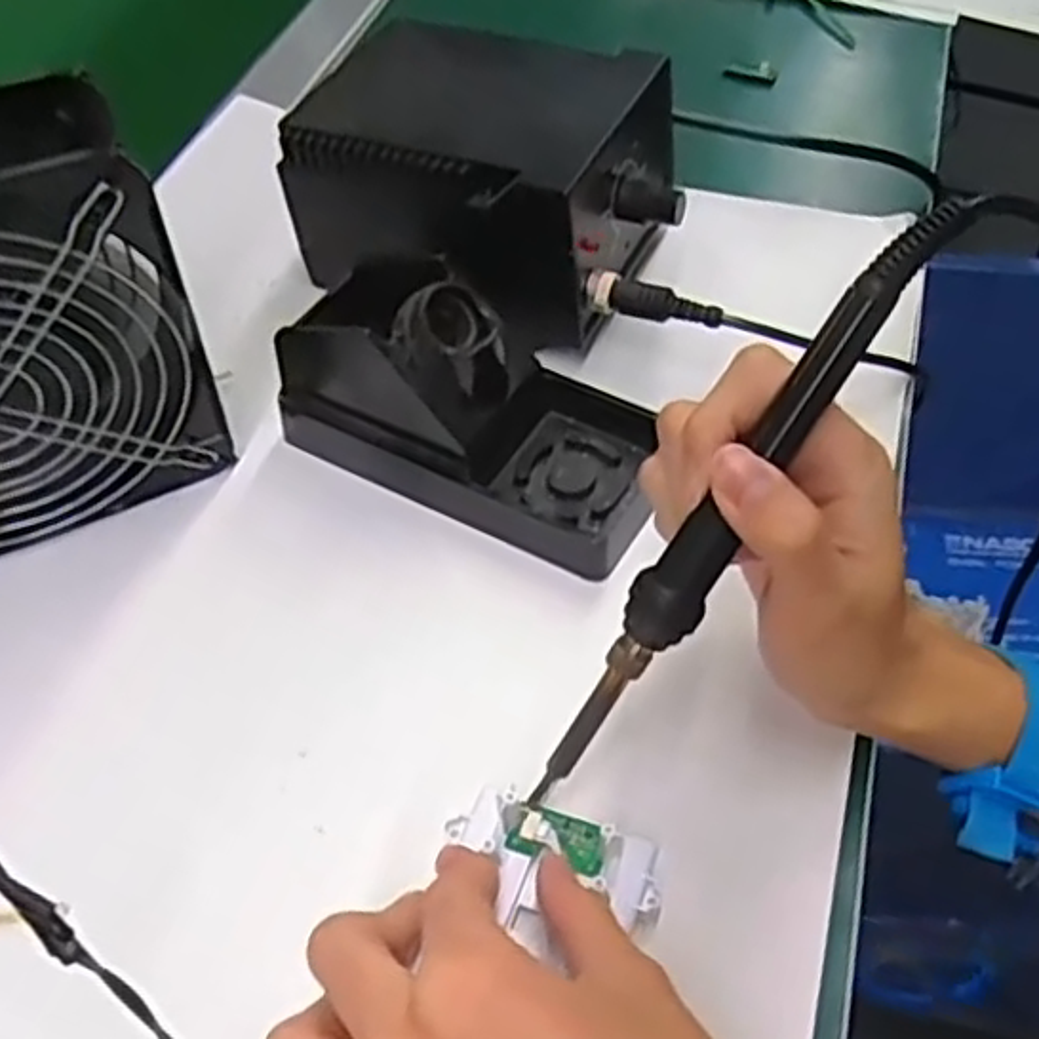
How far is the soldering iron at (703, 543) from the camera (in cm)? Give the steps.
Edge pixels: (938, 208), (526, 805)
Physical span across the view ≈ 20.6 cm
Span in pixels = sqrt((938 - 526)^2 + (805 - 208)^2) = 725 px
Focal length ≈ 1060 px
Distance = focal length * physical span / span in pixels = 1060 * 20.6 / 725 = 30.1 cm
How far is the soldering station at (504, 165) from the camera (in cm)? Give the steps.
Edge pixels: (284, 193), (682, 193)
Physical span across the view ≈ 18.0 cm
Span in pixels = 682 - 284 = 398 px
Distance = focal length * physical span / span in pixels = 1060 * 18.0 / 398 = 47.9 cm
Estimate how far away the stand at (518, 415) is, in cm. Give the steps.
Edge pixels: (274, 339), (648, 514)
Physical span across the view ≈ 16.4 cm
Span in pixels = sqrt((648 - 274)^2 + (514 - 339)^2) = 413 px
Distance = focal length * physical span / span in pixels = 1060 * 16.4 / 413 = 42.1 cm
